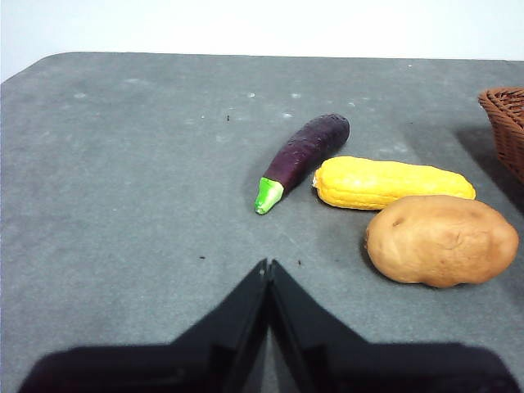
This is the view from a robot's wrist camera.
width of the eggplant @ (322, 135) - 3.4 centimeters.
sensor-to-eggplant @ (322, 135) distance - 36.8 centimeters.
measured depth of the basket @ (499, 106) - 36.1 centimeters.
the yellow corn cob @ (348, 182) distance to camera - 30.4 centimeters.
